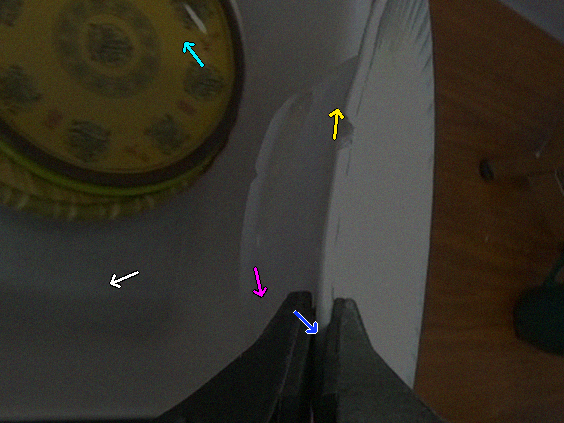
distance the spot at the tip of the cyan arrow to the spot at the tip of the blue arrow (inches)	10.3
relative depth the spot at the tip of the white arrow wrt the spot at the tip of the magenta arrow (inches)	8.0
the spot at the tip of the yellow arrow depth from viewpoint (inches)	5.9
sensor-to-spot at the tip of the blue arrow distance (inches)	4.6
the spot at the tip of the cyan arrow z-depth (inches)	13.5
